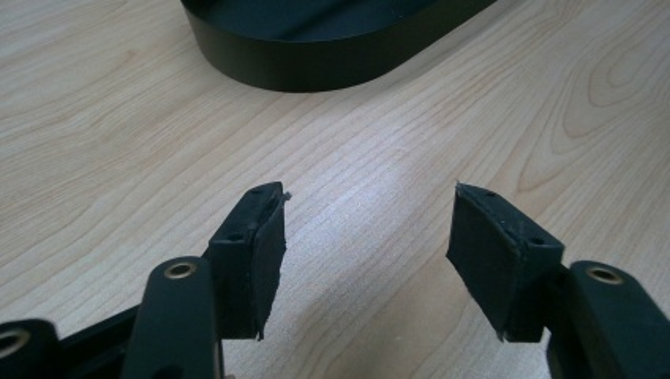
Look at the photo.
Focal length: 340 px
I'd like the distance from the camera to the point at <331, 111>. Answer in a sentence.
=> The point at <331, 111> is at a depth of 179 millimeters.
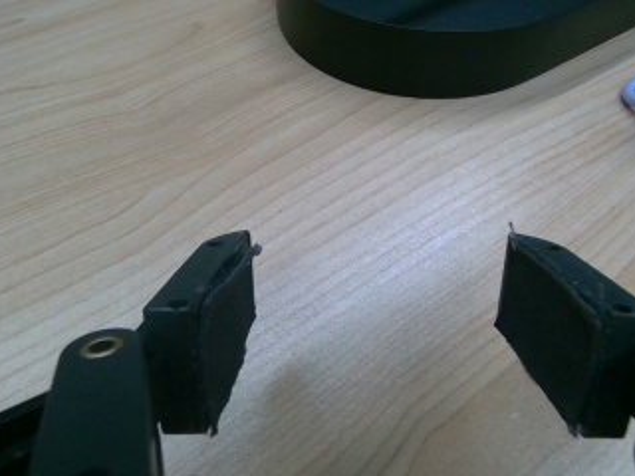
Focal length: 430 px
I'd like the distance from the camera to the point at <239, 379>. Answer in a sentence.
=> The point at <239, 379> is at a depth of 120 millimeters.
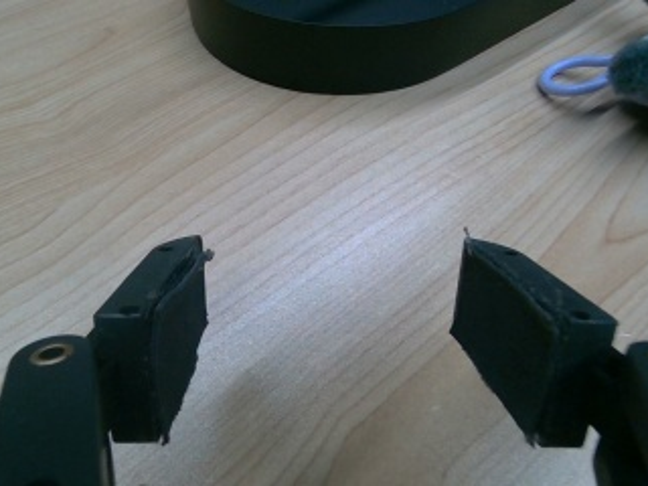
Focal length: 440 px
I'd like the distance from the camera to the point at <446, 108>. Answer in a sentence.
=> The point at <446, 108> is at a depth of 185 millimeters.
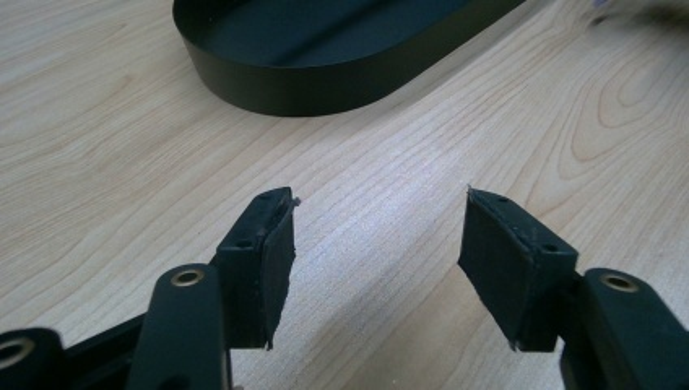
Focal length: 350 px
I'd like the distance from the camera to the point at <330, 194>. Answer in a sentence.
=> The point at <330, 194> is at a depth of 158 millimeters.
